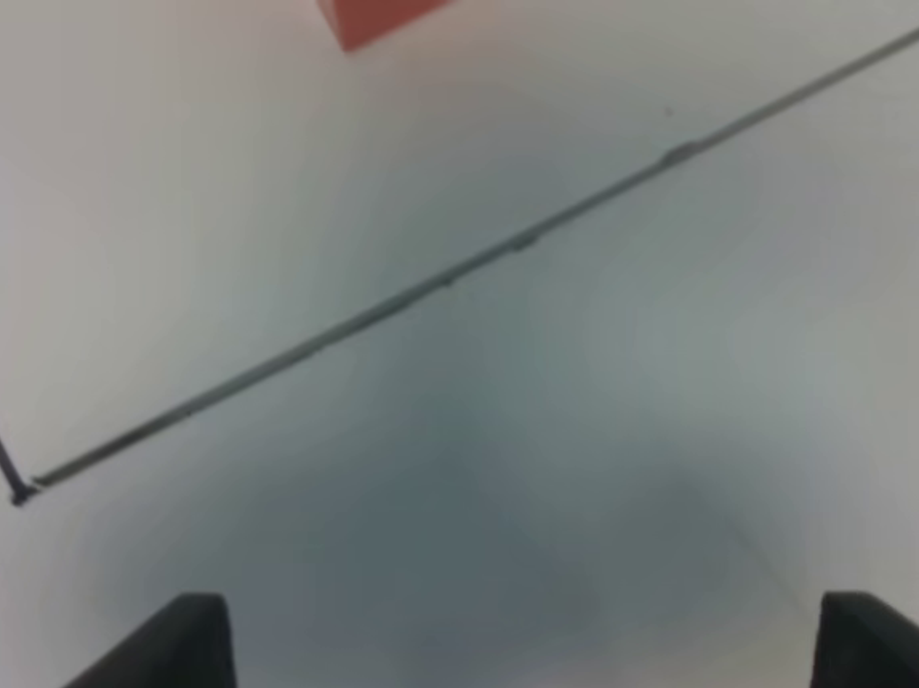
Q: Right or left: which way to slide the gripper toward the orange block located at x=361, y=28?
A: left
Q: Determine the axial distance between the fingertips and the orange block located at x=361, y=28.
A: Looks like 10.1 centimeters.
